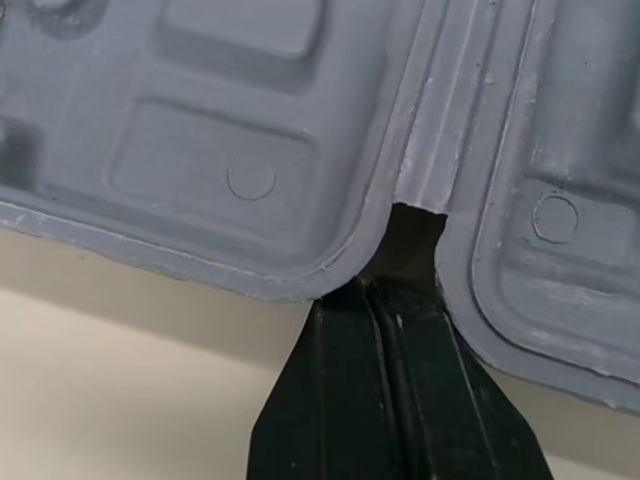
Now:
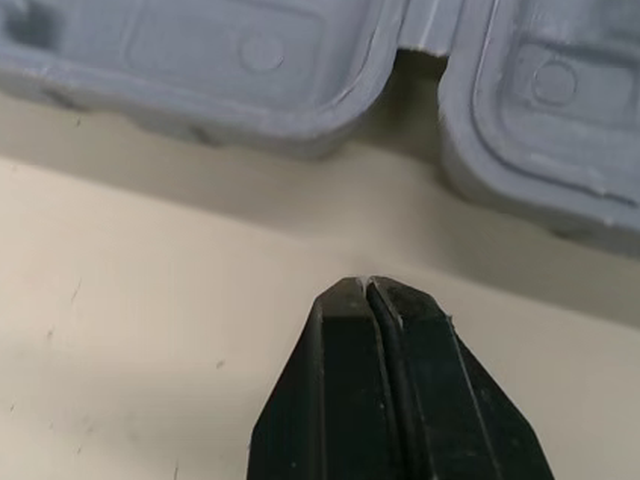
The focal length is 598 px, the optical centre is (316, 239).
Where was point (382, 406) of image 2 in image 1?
on the gripper
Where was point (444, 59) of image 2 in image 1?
[441, 217]
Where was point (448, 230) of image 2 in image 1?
hidden
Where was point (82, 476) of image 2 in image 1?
out of view
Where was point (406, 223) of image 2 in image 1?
hidden
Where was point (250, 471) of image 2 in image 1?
on the gripper
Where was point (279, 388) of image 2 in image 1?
on the gripper
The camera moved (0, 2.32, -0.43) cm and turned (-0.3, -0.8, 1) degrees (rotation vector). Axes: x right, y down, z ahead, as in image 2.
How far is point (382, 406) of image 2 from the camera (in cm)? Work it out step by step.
Same point in image 1: it moves with the camera, so can't triangulate
Depth ≈ 6.5 cm
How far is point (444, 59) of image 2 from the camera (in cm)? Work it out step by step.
Same point in image 1: (441, 217)
Lens distortion: small
Without the rotation = (441, 217) rotated by (0.3, 0.8, -1) degrees = (449, 212)
Shift in y = 212 − 59 = 153 px
Pixels from centre = 212 − 239 = -27 px
Depth = (focal length × move down − pixels from centre × move ahead) / shift = (598 × 2.32 − (-27) × (-0.43)) / 153 = (1387.36 − 11.61) / 153 = 1375.75 / 153 = 9.0 cm
